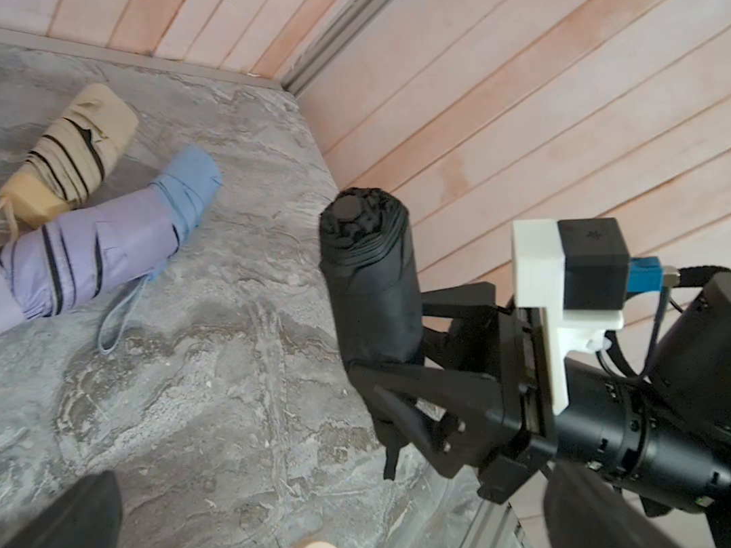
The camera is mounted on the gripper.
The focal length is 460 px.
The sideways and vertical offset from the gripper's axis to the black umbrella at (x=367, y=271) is 0.017 m right and 0.032 m down.
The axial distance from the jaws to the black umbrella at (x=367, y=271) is 0.130 m.
